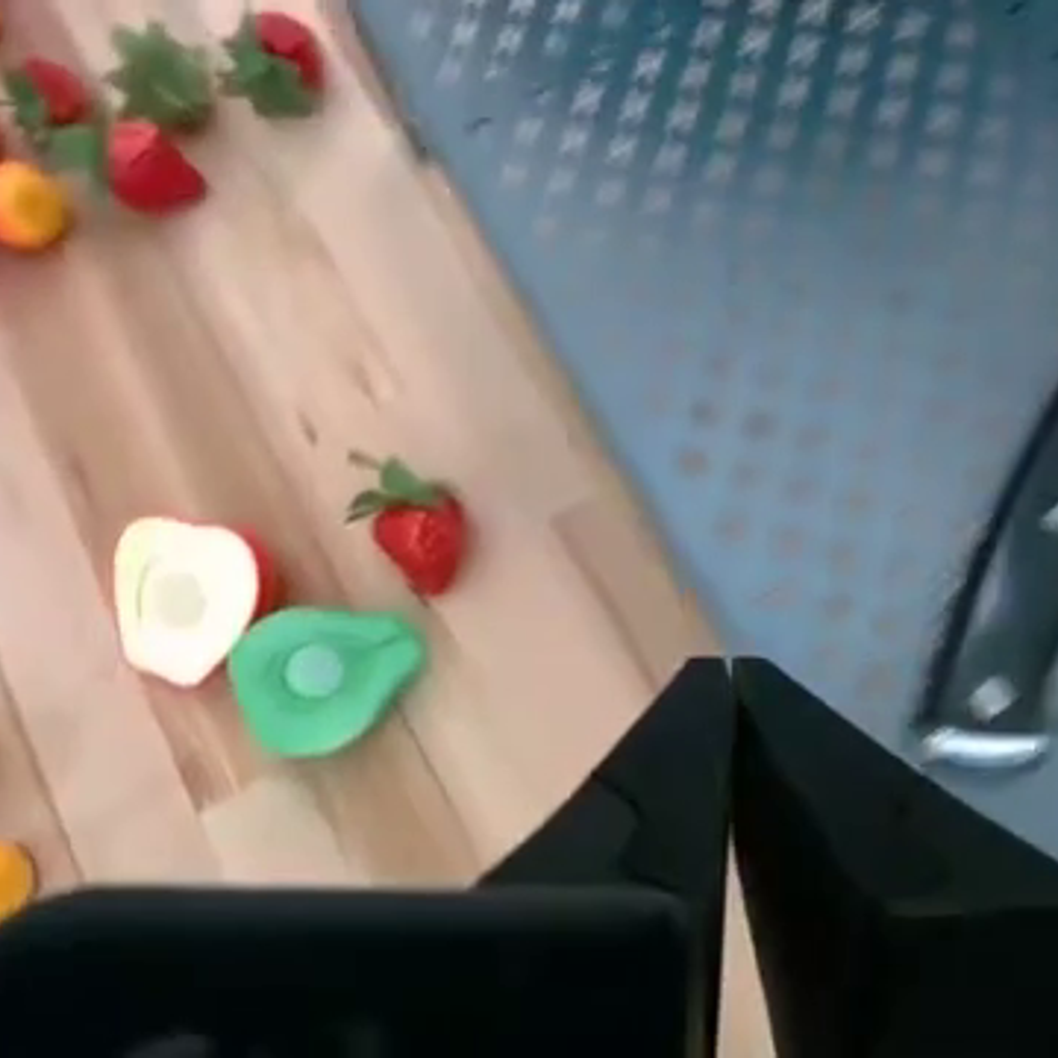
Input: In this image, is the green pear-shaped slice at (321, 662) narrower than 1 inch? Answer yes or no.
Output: No.
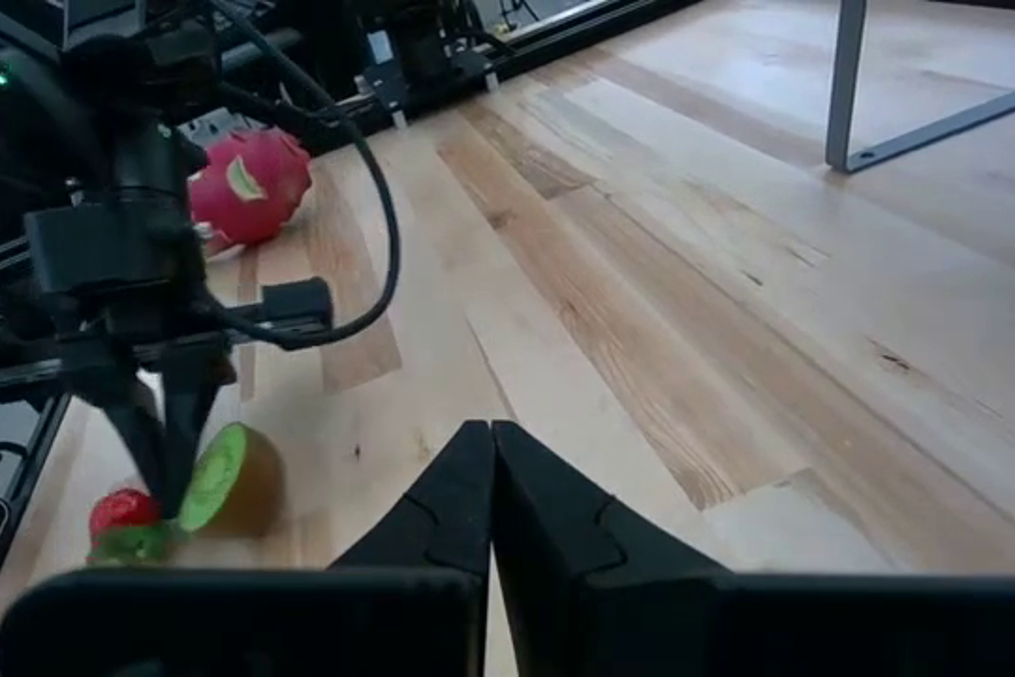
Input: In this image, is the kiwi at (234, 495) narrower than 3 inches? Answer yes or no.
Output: Yes.
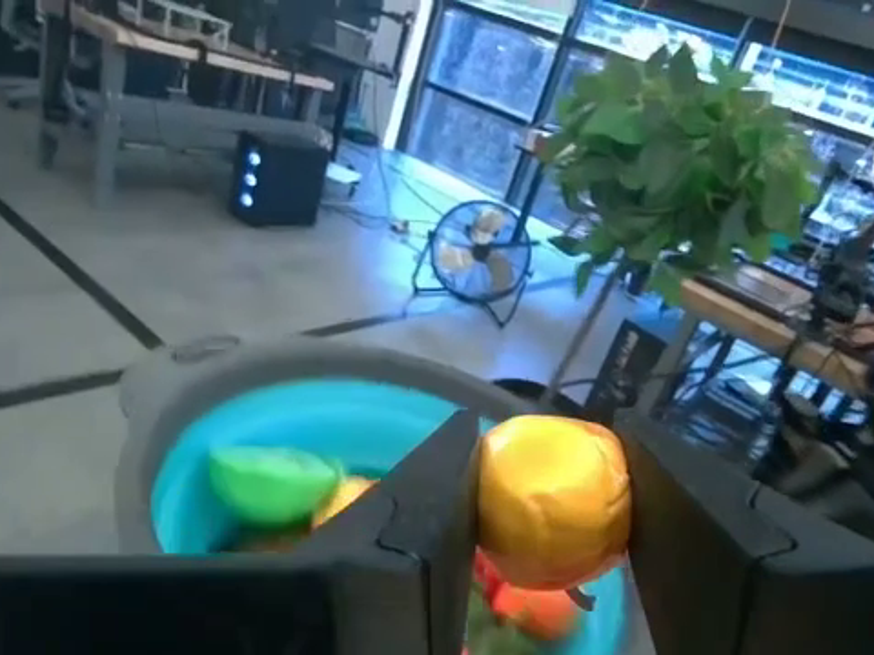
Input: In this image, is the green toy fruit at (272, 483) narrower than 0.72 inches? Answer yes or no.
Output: No.
